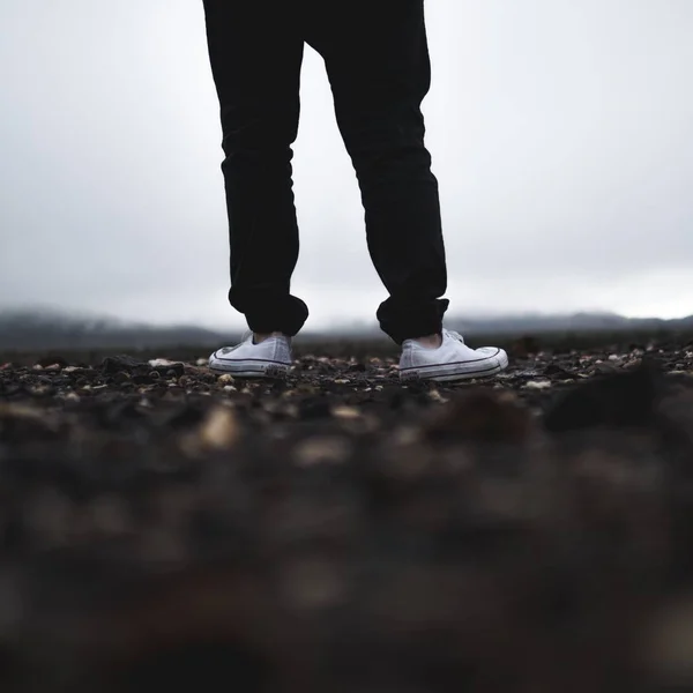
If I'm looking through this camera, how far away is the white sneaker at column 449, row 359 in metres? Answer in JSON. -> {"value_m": 2.31}
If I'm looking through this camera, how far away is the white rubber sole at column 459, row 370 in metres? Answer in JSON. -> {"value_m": 2.32}
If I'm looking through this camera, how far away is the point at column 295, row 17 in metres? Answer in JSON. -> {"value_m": 2.40}
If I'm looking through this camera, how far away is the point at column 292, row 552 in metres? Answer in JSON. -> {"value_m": 1.07}
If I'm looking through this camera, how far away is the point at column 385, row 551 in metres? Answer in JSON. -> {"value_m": 1.07}
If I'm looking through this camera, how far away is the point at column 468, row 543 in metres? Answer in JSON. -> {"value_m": 1.08}
